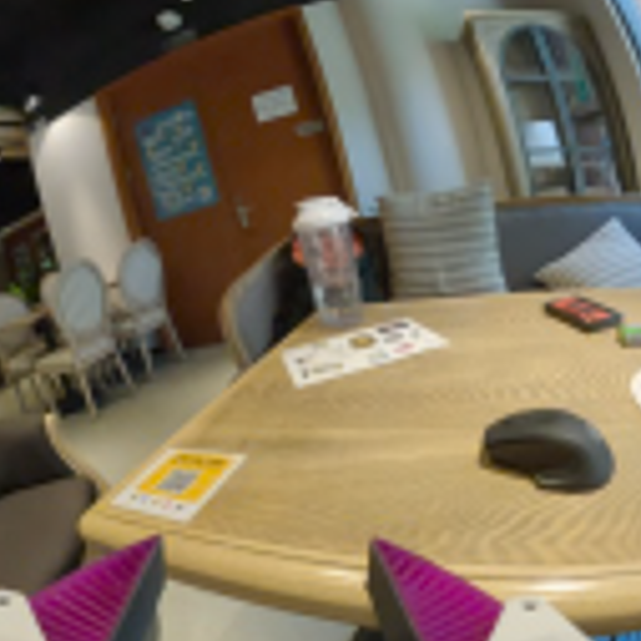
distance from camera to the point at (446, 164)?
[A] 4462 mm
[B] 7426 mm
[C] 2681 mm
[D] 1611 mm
C
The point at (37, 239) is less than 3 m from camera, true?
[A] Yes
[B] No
B
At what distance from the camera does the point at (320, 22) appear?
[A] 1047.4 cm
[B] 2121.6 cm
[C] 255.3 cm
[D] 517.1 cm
C
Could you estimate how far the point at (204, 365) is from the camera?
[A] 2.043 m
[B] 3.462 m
B
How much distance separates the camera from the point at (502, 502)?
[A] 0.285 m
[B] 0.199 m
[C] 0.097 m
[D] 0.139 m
A
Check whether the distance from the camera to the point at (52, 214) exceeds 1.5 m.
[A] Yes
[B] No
A
